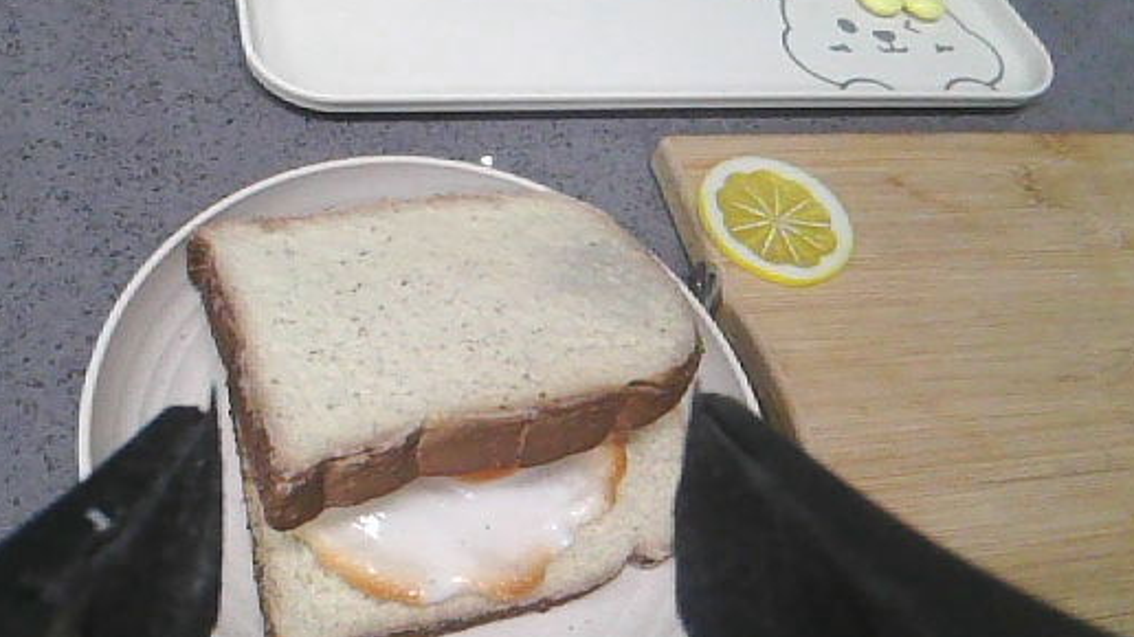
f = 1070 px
Before I do anything, I need to know how wide the fried egg is. Reply in plain English. I'd put it at 3.1cm.
Which of the two, the bread @ (x=403, y=341) or the bear drawing, is further from the camera? Reply in plain English. The bear drawing, I'd say.
how far away is the fried egg from the camera in this shot
Reply in plain English. About 29.1cm.
Determine the length of the fried egg. Reply in plain English. About 8.0cm, I think.
